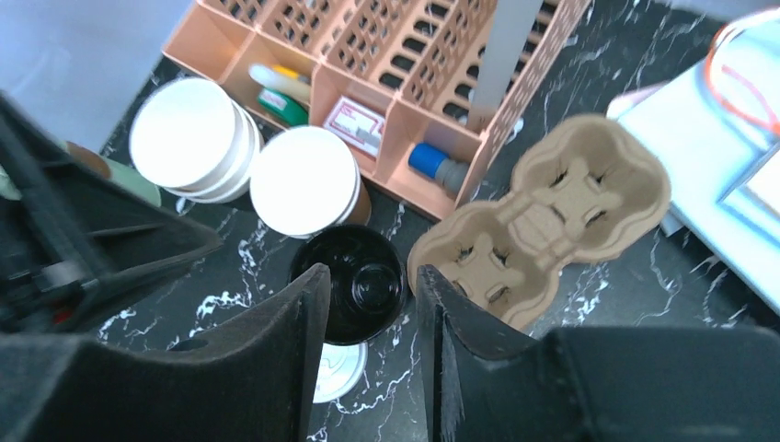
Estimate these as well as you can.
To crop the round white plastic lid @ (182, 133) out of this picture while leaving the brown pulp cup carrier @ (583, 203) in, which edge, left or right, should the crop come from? Left
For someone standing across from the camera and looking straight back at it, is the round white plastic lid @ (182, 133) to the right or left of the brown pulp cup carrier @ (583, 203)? Right
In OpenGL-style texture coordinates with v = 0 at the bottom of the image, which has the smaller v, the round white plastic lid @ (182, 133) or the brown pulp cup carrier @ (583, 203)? The brown pulp cup carrier
